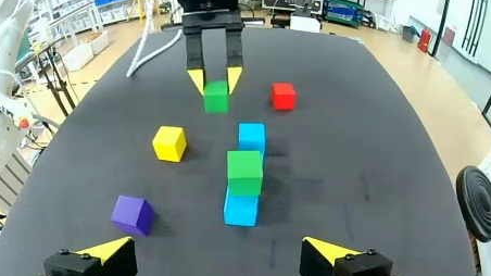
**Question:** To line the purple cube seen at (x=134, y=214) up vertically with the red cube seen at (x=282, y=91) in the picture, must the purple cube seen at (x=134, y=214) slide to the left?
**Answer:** No

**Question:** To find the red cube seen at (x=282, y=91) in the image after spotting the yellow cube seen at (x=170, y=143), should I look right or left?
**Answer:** Right

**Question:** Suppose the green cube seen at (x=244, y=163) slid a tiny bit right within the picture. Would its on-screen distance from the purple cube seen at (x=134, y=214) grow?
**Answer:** Yes

